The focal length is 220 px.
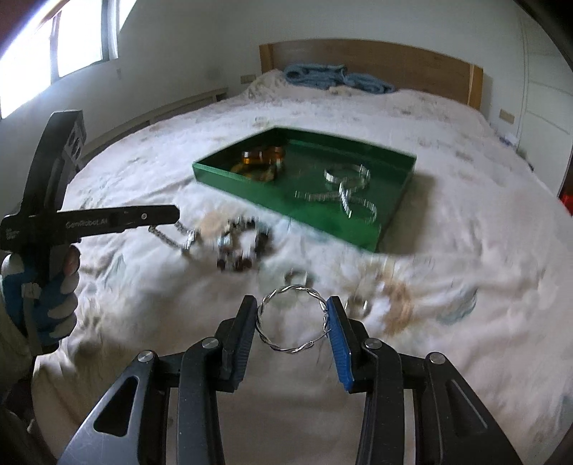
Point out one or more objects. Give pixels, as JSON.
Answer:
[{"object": "twisted silver bangle", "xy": [292, 320]}]

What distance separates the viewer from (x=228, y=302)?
17.3 centimetres

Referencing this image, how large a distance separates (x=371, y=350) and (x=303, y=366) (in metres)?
0.077

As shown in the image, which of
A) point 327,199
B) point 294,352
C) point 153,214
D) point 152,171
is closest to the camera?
point 294,352

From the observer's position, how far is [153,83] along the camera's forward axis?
1062 millimetres

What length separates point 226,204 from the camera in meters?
0.275

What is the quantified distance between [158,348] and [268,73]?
6.004 feet

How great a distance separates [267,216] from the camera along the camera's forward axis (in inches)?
9.97

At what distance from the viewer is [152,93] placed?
110.5cm

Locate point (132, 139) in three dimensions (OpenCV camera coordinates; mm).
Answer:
(-659, -431, 657)

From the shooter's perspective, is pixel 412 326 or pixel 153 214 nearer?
pixel 412 326

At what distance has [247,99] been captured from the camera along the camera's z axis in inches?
46.22

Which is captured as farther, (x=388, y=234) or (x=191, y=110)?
(x=191, y=110)

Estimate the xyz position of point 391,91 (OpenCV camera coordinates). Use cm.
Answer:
(64.1, -98.4, 106.7)

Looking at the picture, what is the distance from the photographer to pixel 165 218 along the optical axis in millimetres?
177

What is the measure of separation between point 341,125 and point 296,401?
0.621 m

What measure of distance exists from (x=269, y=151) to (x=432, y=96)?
1.420m

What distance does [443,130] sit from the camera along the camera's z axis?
1.968 ft
